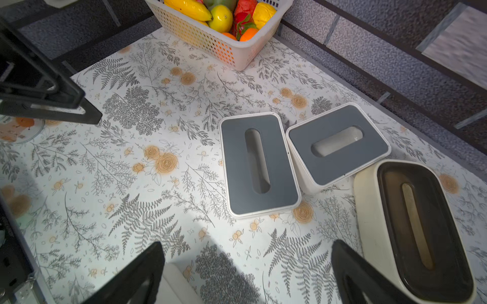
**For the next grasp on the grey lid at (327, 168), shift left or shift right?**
Right, no doubt.

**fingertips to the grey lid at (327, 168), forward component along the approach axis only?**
Roughly 20.5 cm.

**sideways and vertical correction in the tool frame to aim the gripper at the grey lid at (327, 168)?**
Go 14.6 cm right and 7.3 cm down.

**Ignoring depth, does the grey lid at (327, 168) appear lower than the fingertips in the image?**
No.

